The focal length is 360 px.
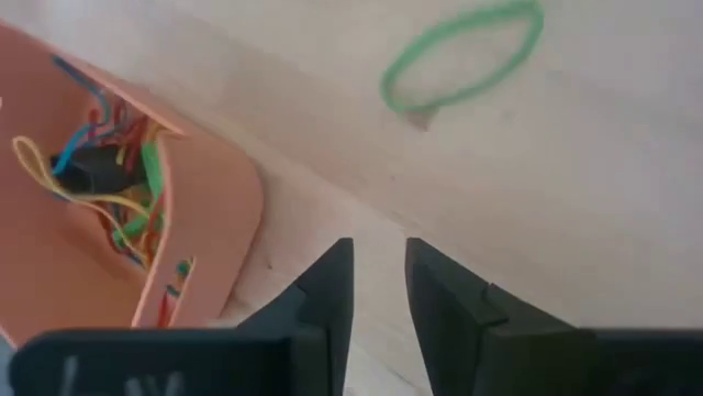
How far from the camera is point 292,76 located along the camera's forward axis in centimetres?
20.3

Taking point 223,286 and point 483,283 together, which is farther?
point 223,286

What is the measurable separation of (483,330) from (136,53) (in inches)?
11.62

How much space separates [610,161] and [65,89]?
0.323 meters

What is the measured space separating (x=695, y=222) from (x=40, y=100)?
36.0cm

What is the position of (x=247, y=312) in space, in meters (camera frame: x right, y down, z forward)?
(-0.064, 0.073, 0.223)

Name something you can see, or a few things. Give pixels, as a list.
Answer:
- lone green band [464, 55]

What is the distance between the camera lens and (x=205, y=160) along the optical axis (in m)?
0.161

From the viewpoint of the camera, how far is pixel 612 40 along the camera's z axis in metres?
0.141

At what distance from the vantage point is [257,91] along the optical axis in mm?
214

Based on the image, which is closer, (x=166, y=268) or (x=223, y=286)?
(x=166, y=268)

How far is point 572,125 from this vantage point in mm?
147

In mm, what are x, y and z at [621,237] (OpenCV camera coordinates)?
(109, 16, 142)

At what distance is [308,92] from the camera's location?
0.655 ft

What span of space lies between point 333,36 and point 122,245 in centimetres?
20.2

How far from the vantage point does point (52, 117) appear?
24.6 centimetres

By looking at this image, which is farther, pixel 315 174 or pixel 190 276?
pixel 315 174

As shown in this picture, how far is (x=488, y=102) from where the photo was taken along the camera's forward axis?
0.161 m
